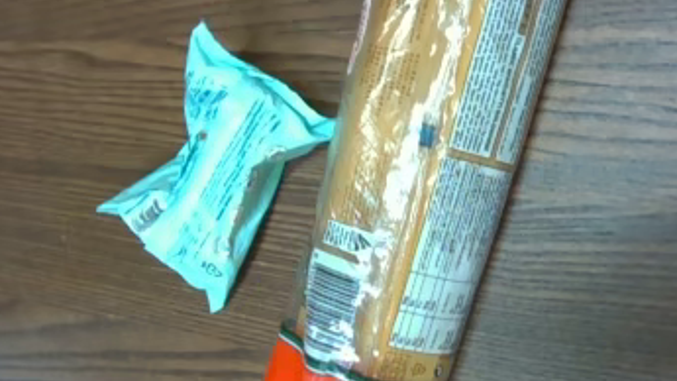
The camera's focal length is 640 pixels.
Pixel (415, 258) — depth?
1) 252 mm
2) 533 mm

1

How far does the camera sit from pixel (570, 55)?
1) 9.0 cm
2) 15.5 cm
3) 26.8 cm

3

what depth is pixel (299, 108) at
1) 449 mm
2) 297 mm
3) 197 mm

2

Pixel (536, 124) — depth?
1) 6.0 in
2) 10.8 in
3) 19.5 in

2

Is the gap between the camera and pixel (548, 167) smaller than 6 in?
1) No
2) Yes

1

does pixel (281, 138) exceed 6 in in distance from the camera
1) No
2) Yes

2

